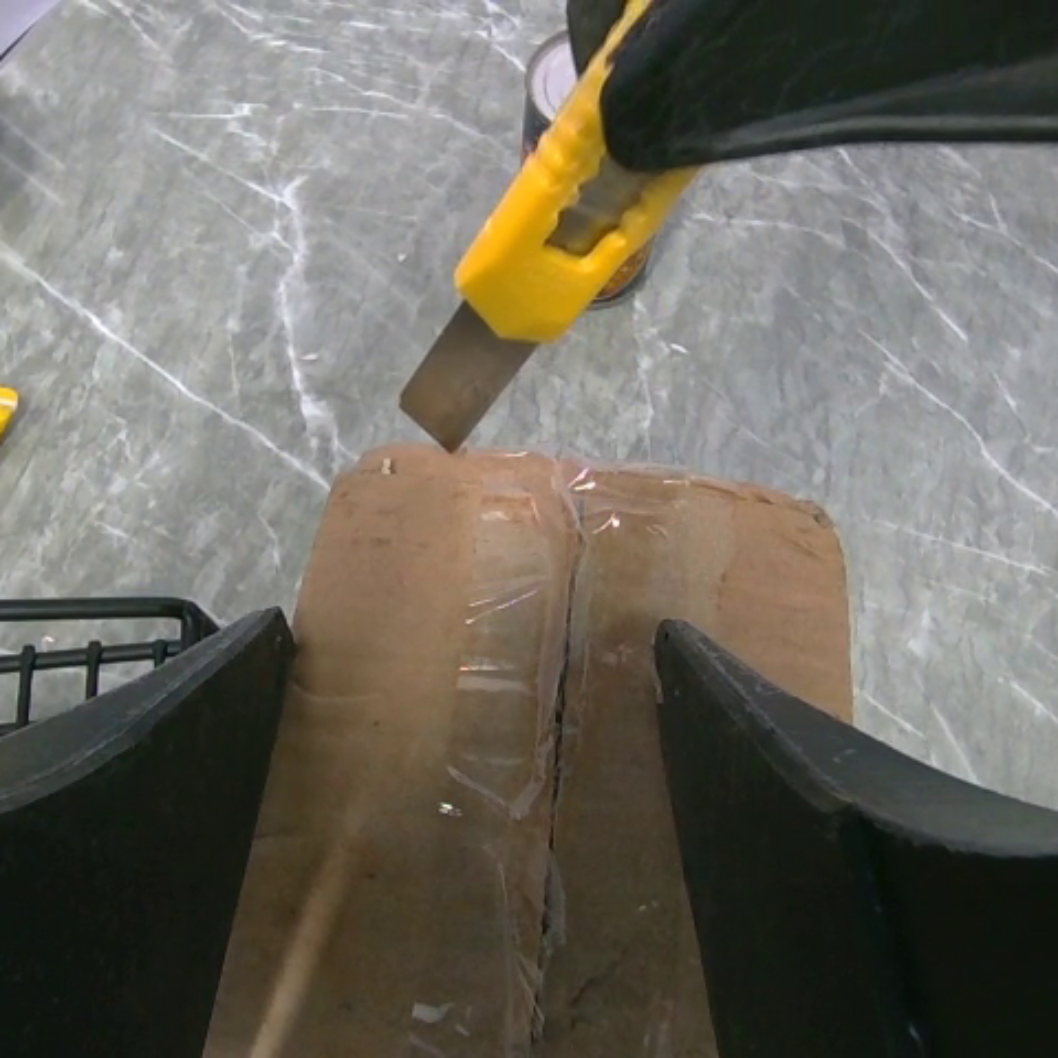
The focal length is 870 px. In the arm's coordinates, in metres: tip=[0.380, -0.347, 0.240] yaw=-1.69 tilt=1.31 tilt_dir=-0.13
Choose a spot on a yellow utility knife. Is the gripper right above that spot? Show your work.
Yellow utility knife: at (576, 214)
Going straight down, the gripper lands at: (467, 640)
Error right in the image ≈ 0.015 m
Error up in the image ≈ 0.043 m
Image right, in the arm's axes = (cos(yaw), sin(yaw)) = (cos(-1.69), sin(-1.69)) = (-0.119, -0.993)
Image up, in the arm's axes = (-sin(yaw), cos(yaw)) = (0.993, -0.119)
Move = error right × image right + error up × image up = 0.015 × (-0.119, -0.993) + 0.043 × (0.993, -0.119) = (0.041, -0.020) m
New position = tip + move = (0.380, -0.347) + (0.041, -0.020) = (0.421, -0.367) m
Length of the move = √(0.041² + (-0.020)²) = 0.046 m
Lined up (within 0.02 m)? 0.046 ≥ 0.02, so no
